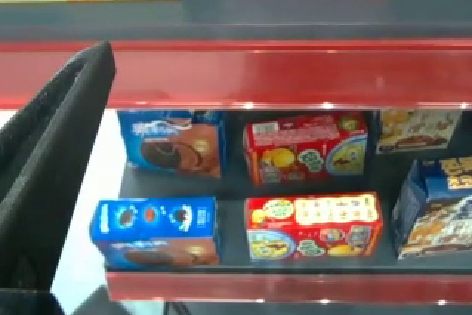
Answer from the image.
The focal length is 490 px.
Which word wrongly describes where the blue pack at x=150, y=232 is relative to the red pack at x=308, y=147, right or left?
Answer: right
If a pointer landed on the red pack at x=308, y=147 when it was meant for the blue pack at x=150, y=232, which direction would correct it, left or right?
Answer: left
